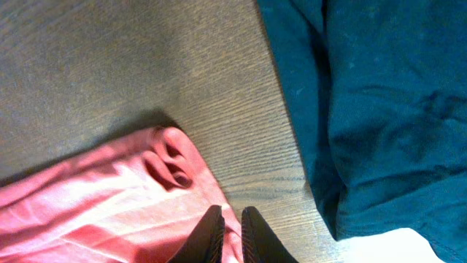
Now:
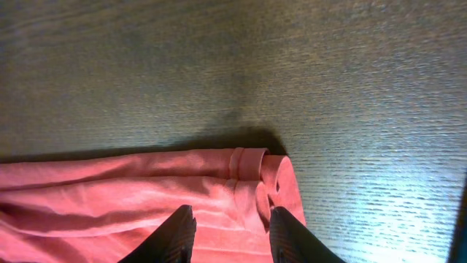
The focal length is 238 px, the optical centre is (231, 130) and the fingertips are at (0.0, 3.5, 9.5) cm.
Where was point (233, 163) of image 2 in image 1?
[132, 144]
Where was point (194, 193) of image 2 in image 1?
[112, 178]
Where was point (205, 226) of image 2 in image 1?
[140, 206]
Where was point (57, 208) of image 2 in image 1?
[9, 227]
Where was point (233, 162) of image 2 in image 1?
[132, 143]
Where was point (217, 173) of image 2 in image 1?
[123, 155]
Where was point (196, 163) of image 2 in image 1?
[107, 152]
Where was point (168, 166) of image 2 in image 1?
[88, 162]
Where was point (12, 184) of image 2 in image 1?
out of view
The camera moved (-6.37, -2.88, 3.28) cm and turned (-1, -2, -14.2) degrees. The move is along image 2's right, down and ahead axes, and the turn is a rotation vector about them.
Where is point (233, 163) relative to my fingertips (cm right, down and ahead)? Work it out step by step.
Match in image 1: (132, 144)
Lens distortion: small
Corrected for the turn = (132, 144) rotated by (1, 2, 14.2) degrees = (142, 116)
Disparity in x = 142 - 233 = -91 px
Pixels from centre = 142 - 231 = -89 px
Depth = (focal length * move right - pixels from centre * move ahead) / disparity = (238 * (-6.37) - (-89) * 3.28) / (-91) = (-1516.06 - (-291.92)) / (-91) = -1224.14 / (-91) = 13.5 cm
Right of the camera = (x - centre x) * depth / focal length = (233 - 231) * 13.5 / 238 = 0.1 cm
Down from the camera = (y - centre y) * depth / focal length = (163 - 130) * 13.5 / 238 = 1.9 cm
From the fingertips = (right, down, depth) - fingertips = (0.1, 1.9, 13.5) - (0.0, 3.5, 9.5) = (0.1, -1.6, 4.0) cm
Would the fingertips close on that exact spot? no
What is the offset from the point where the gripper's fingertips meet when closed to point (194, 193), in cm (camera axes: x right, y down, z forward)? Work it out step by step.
Match in image 1: (112, 178)
Lens distortion: small
Corrected for the turn = (112, 178) rotated by (1, 2, 14.2) degrees = (115, 144)
Disparity in x = 115 - 194 = -79 px
Pixels from centre = 115 - 231 = -116 px
Depth = (focal length * move right - pixels from centre * move ahead) / disparity = (238 * (-6.37) - (-116) * 3.28) / (-79) = (-1516.06 - (-380.48)) / (-79) = -1135.58 / (-79) = 14.4 cm
Right of the camera = (x - centre x) * depth / focal length = (194 - 231) * 14.4 / 238 = -2.2 cm
Down from the camera = (y - centre y) * depth / focal length = (193 - 130) * 14.4 / 238 = 3.8 cm
From the fingertips = (right, down, depth) - fingertips = (-2.2, 3.8, 14.4) - (0.0, 3.5, 9.5) = (-2.2, 0.3, 4.9) cm
Would the fingertips close on that exact spot? no
